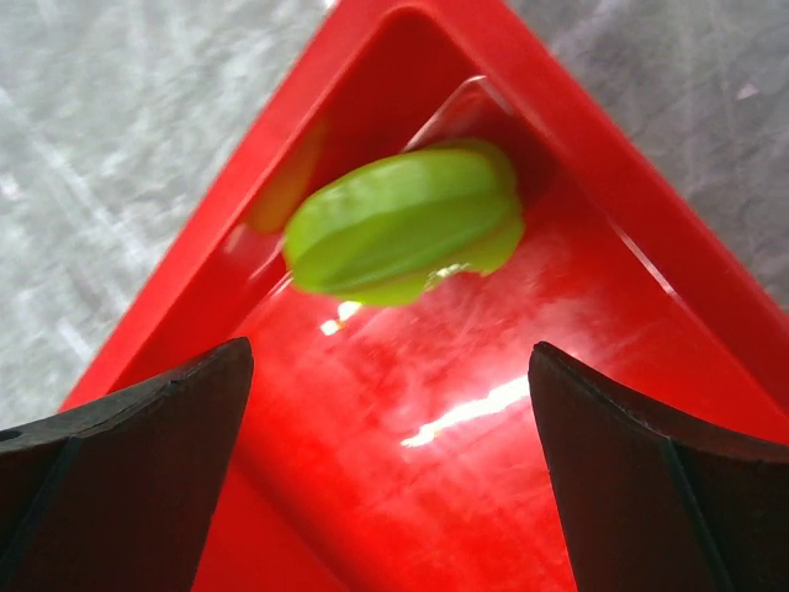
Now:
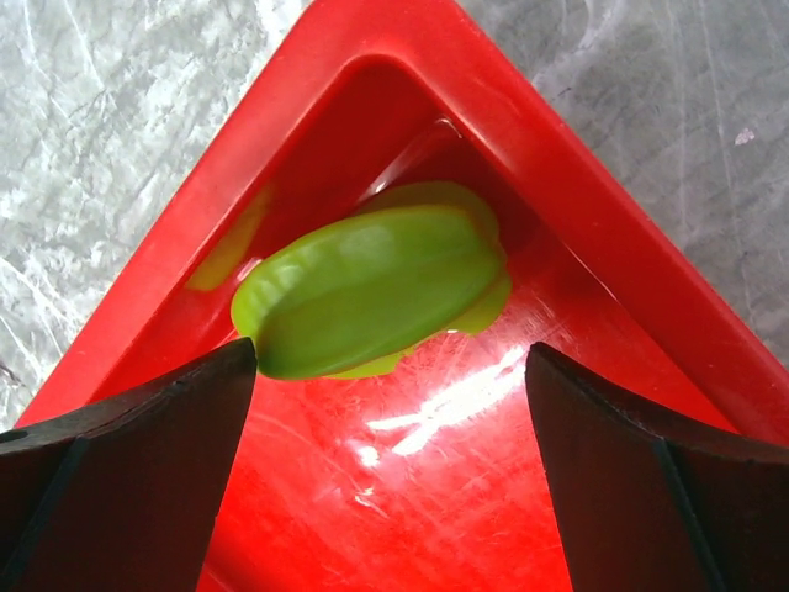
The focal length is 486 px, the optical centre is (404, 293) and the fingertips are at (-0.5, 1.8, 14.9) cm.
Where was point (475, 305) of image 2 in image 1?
[490, 238]
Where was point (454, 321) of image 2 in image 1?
[470, 250]
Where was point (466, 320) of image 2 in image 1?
[482, 253]
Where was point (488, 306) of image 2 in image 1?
[504, 244]
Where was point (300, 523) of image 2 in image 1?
[339, 452]
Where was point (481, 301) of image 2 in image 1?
[496, 237]
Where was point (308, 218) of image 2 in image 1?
[356, 158]
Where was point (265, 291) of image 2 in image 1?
[314, 217]
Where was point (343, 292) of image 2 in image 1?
[380, 217]
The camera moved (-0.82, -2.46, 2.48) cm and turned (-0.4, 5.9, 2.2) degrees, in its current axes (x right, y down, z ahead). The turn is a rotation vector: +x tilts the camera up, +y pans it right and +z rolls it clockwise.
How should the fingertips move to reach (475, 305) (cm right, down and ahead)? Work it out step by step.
Match in image 1: (490, 238)
Lens distortion: small
With the camera's turn undone = (490, 238) rotated by (0.4, -5.9, -2.2) degrees = (437, 233)
Disparity in y = 233 - 305 = -72 px
Pixels from centre = 233 - 293 = -60 px
Depth = (focal length × move down - pixels from centre × move ahead) / disparity = (486 × (-2.46) - (-60) × 2.48) / (-72) = (-1195.56 - (-148.8)) / (-72) = -1046.76 / (-72) = 14.5 cm
Right of the camera = (x - centre x) × depth / focal length = (475 - 404) × 14.5 / 486 = 2.1 cm
Down from the camera = (y - centre y) × depth / focal length = (305 - 293) × 14.5 / 486 = 0.4 cm
Offset = (right, down, depth) - fingertips = (2.1, 0.4, 14.5) - (-0.5, 1.8, 14.9) = (2.6, -1.4, -0.4) cm
Would the fingertips close on that exact spot? maybe
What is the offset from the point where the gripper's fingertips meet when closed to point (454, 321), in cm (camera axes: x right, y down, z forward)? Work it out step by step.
Match in image 1: (470, 250)
Lens distortion: small
With the camera's turn undone = (470, 250) rotated by (0.4, -5.9, -2.2) degrees = (418, 245)
Disparity in y = 245 - 321 = -76 px
Pixels from centre = 245 - 293 = -48 px
Depth = (focal length × move down - pixels from centre × move ahead) / disparity = (486 × (-2.46) - (-48) × 2.48) / (-76) = (-1195.56 - (-119.04)) / (-76) = -1076.52 / (-76) = 14.2 cm
Right of the camera = (x - centre x) × depth / focal length = (454 - 404) × 14.2 / 486 = 1.5 cm
Down from the camera = (y - centre y) × depth / focal length = (321 - 293) × 14.2 / 486 = 0.8 cm
Offset = (right, down, depth) - fingertips = (1.5, 0.8, 14.2) - (-0.5, 1.8, 14.9) = (2.0, -1.0, -0.7) cm
Would the fingertips close on that exact spot? maybe
